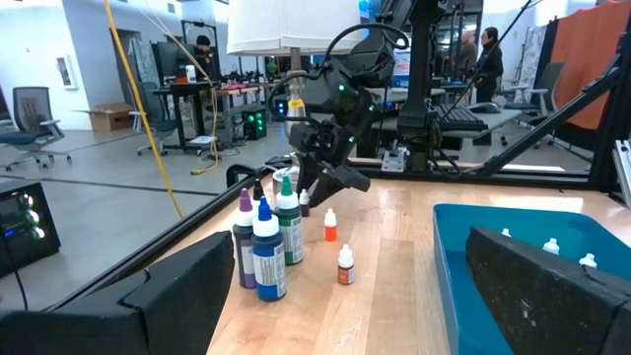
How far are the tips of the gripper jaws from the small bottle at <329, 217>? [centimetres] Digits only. 37.8
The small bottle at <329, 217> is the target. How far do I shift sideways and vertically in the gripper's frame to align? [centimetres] right by 0.6, down by 16.3
